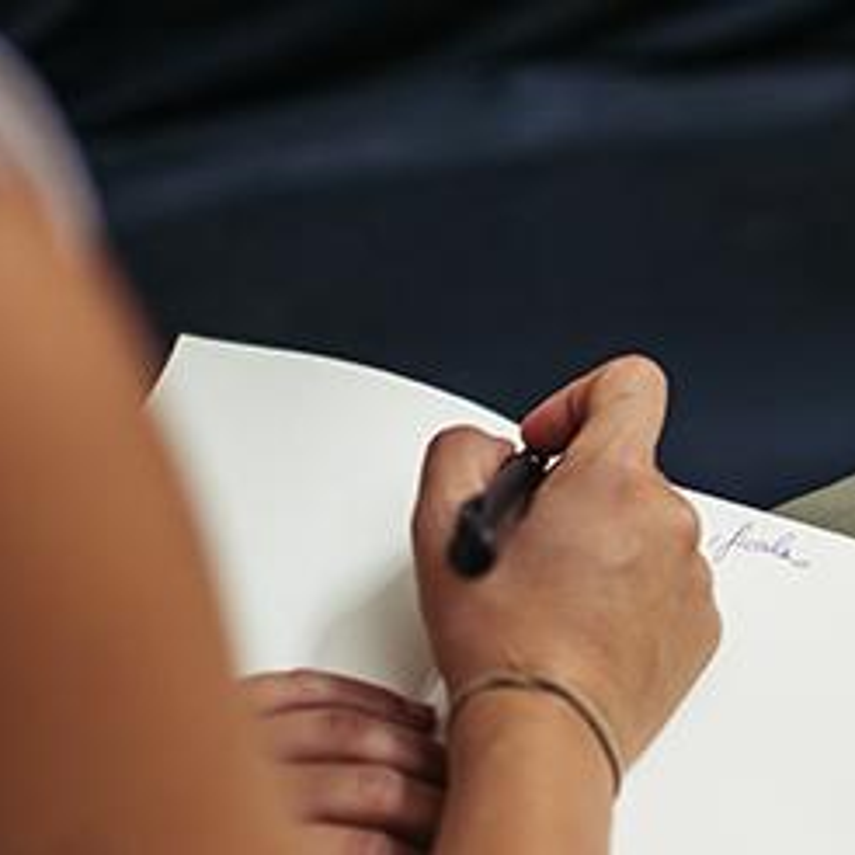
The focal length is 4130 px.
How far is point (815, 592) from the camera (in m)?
1.49
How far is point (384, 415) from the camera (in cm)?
152.6
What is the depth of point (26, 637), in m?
1.00
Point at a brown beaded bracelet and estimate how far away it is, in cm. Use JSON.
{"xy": [557, 693], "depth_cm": 133.5}
